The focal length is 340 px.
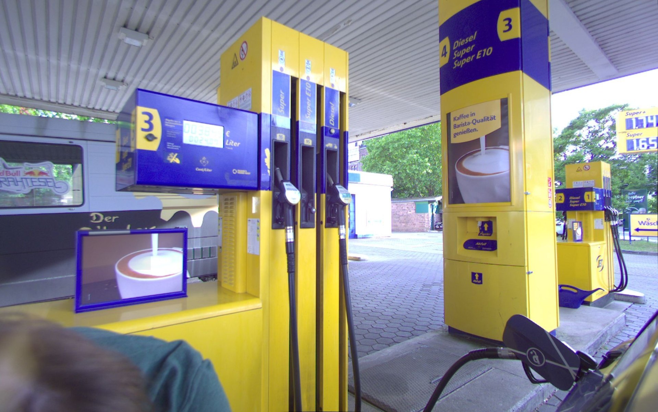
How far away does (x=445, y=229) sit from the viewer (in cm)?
381

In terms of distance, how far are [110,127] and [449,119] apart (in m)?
4.43

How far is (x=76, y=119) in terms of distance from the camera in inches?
179

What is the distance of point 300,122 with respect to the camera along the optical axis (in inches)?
71.5

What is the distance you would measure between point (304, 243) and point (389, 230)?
15830mm

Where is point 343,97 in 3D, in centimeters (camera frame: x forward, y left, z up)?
(172, -9, 51)

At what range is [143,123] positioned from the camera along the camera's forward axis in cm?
132

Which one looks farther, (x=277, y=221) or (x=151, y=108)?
(x=277, y=221)

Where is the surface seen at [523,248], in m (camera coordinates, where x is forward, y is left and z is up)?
(16.88, -9.85, -2.21)

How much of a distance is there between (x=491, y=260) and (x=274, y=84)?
12085mm

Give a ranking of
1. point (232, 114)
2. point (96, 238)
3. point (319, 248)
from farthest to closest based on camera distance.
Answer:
point (319, 248)
point (96, 238)
point (232, 114)

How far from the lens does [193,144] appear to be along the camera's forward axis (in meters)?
1.25

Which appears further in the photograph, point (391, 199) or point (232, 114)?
point (391, 199)

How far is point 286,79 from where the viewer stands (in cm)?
147

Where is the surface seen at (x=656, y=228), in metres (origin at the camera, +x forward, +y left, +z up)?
(18.10, -17.66, -1.37)

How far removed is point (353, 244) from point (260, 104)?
1709cm

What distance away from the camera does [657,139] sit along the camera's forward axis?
16.1m

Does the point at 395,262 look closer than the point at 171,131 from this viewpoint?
No

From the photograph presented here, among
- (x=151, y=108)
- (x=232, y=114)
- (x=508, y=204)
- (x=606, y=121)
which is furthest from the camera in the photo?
(x=606, y=121)

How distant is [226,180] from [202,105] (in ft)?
1.19

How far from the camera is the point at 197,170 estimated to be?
4.74 ft

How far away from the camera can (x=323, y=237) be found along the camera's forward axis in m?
10.6

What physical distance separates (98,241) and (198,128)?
13.7ft
